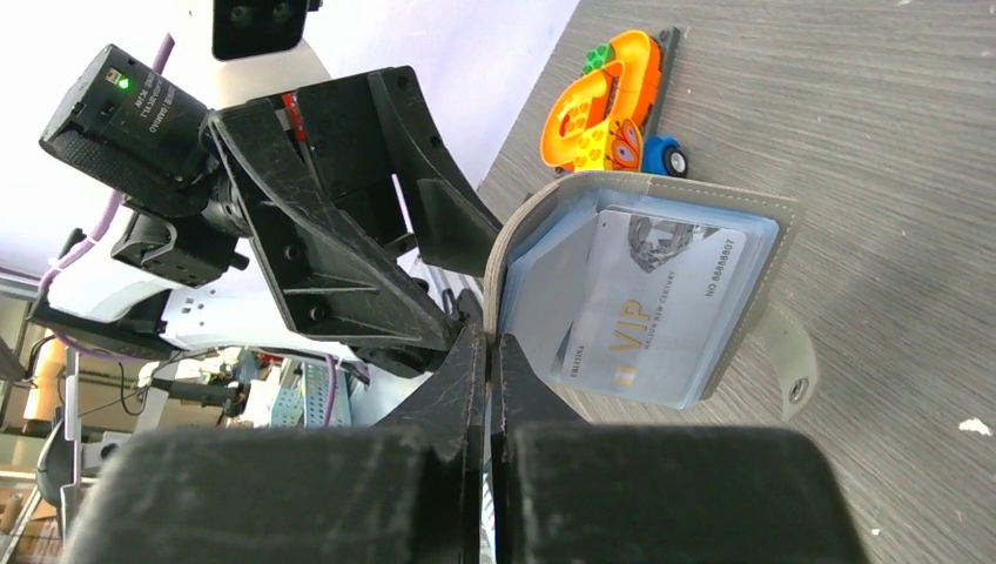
Need depth of the pale VIP credit card from the camera.
A) 258 mm
B) 96 mm
C) 158 mm
-> C
check: width of the pale VIP credit card < 30 mm?
A) Yes
B) No
-> B
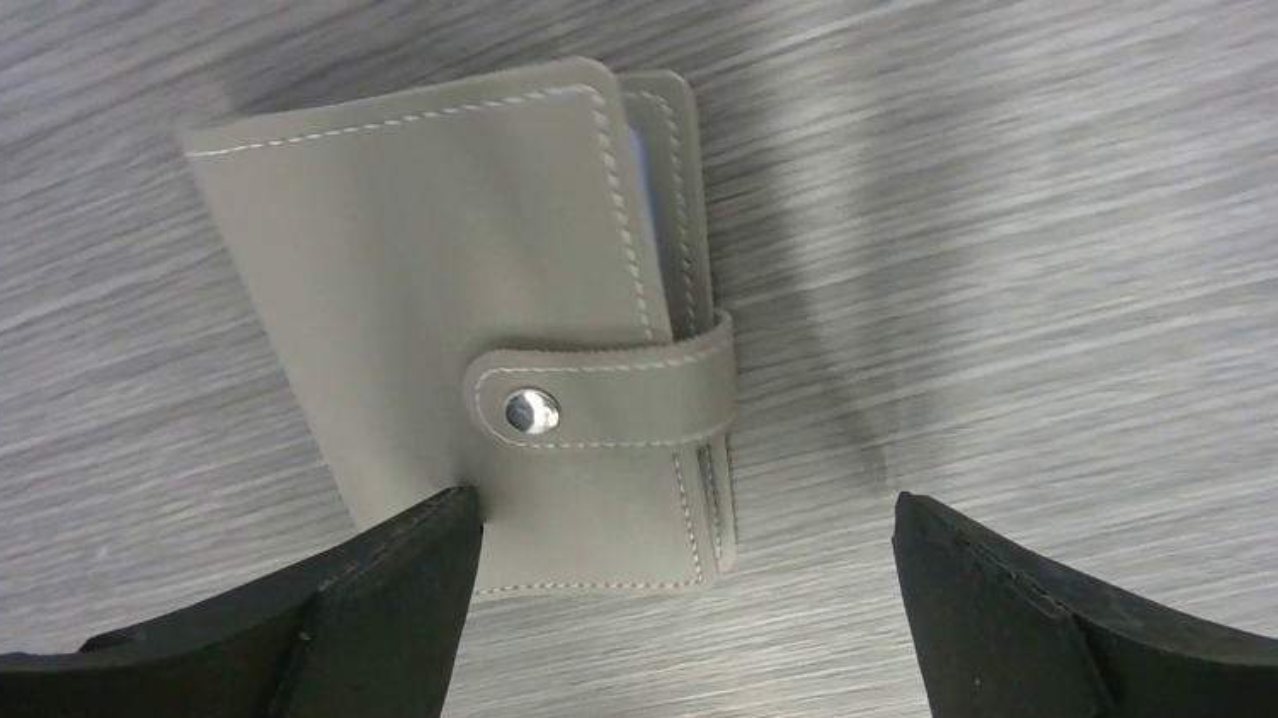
Need depth of the card holder from the camera.
A) 203 mm
B) 640 mm
C) 114 mm
D) 360 mm
-> C
check: width of the card holder < 100 mm?
A) No
B) Yes
-> B
